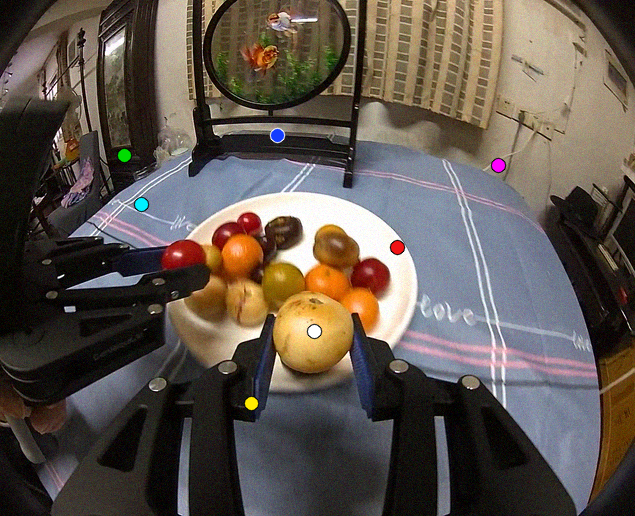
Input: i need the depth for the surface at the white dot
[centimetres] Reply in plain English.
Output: 9.3 cm from the camera.
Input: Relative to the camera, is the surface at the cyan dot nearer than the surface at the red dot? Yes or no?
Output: no
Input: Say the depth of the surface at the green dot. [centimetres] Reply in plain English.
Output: 118.1 cm, roughly.
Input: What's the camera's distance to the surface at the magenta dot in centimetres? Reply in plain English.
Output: Roughly 80.0 cm from the viewpoint.
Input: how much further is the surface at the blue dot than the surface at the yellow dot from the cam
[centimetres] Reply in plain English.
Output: The surface at the blue dot is 39.6 cm farther back.
